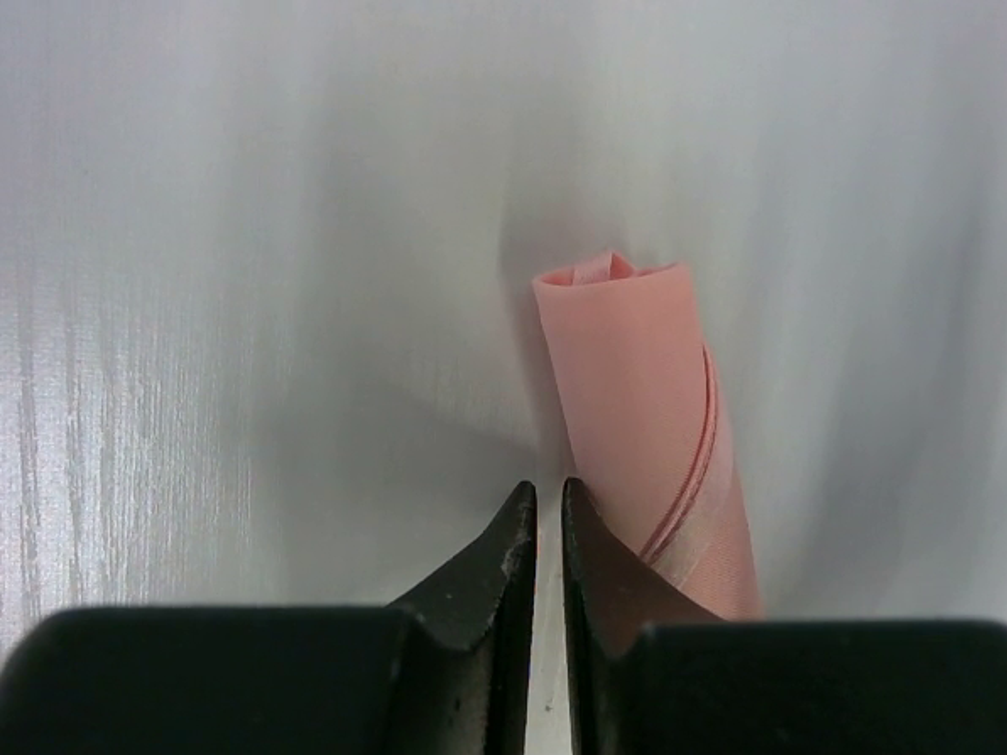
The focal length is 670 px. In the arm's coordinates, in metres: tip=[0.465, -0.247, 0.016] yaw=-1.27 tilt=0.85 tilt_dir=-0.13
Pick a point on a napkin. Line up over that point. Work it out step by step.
Napkin: pixel (651, 431)
Spot straight below the gripper: (534, 487)
Gap right in the picture ≈ 0.019 m
Gap up in the picture ≈ 0.014 m
Picture right, in the arm's axes = (cos(yaw), sin(yaw)) = (cos(-1.27), sin(-1.27)) = (0.296, -0.955)
Picture up, in the arm's axes = (-sin(yaw), cos(yaw)) = (0.955, 0.296)
Move = gap right * picture right + gap up * picture up = 0.019 * (0.296, -0.955) + 0.014 * (0.955, 0.296) = (0.019, -0.014) m
Goal = tip + move = (0.465, -0.247) + (0.019, -0.014) = (0.484, -0.261) m
Length of the move = sqrt(0.019^2 + (-0.014)^2) = 0.024 m
Lined up before the move (within 0.02 m)? 0.024 >= 0.02, so no
